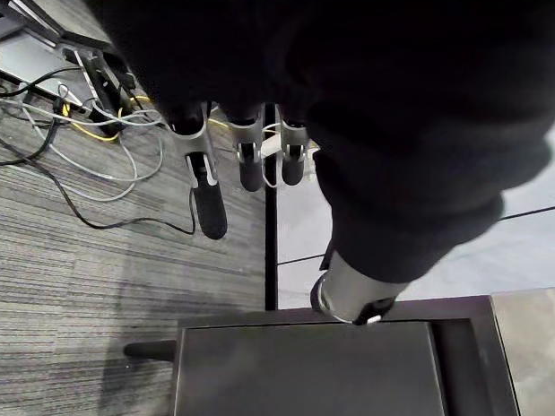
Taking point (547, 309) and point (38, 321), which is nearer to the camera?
point (547, 309)

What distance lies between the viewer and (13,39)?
1.747 feet

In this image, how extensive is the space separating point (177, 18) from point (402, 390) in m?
0.26

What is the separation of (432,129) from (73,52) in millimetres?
780

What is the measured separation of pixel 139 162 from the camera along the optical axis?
27.77 inches

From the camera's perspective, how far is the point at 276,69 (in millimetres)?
56

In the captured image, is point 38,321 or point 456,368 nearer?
point 456,368

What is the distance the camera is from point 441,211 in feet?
0.19

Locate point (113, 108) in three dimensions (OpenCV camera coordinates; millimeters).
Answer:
(-386, -234, 657)

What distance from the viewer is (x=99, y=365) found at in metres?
0.50

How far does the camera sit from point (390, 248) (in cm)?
6.7

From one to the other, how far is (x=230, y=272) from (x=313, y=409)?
0.60 meters

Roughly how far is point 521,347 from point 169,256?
0.67m

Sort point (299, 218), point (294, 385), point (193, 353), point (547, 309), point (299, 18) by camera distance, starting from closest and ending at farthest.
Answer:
point (299, 18) → point (547, 309) → point (294, 385) → point (193, 353) → point (299, 218)

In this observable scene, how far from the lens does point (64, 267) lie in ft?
1.69

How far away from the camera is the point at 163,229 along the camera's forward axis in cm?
69.4

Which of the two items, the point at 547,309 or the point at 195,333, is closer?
the point at 547,309

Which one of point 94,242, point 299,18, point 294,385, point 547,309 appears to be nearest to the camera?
point 299,18

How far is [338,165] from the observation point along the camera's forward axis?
0.06 m

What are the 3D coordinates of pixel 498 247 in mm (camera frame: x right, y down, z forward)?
(463, 84, 556)

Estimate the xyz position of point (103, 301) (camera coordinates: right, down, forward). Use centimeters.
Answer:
(-34.7, 18.8, 54.3)

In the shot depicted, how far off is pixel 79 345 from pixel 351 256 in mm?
611

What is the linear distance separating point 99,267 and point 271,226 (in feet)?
1.78
